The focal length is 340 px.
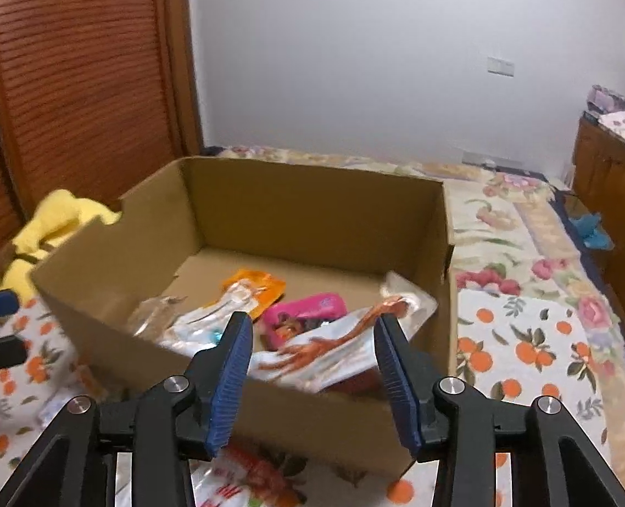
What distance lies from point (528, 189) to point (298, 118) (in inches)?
57.63

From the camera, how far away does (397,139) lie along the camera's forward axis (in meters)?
1.977

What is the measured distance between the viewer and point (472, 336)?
307mm

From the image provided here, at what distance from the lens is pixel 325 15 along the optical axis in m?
1.606

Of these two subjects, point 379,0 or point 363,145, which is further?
point 363,145

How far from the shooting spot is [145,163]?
1.083 metres

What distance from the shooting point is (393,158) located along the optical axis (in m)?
2.063

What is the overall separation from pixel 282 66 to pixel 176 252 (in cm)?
187.6

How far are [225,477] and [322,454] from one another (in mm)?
75

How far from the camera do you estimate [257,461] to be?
0.206m

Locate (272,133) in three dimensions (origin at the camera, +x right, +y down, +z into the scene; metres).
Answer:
(-0.273, -0.806, 2.172)

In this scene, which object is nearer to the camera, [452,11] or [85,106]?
[85,106]

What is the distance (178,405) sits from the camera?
0.229ft

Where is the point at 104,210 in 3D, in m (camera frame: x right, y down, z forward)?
(-0.500, -0.097, 0.698)

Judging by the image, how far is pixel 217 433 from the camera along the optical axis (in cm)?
7.0

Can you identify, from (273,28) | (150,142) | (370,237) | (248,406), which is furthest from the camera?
(273,28)

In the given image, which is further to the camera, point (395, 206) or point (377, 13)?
point (377, 13)

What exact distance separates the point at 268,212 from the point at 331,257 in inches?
3.49

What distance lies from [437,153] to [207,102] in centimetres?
160.0

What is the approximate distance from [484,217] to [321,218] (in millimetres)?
857

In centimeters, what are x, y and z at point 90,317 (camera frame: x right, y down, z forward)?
(-13.6, 4.1, 17.4)

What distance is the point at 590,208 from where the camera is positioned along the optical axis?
4.699 ft

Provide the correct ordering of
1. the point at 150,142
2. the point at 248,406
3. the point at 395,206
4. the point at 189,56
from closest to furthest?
the point at 248,406
the point at 395,206
the point at 150,142
the point at 189,56
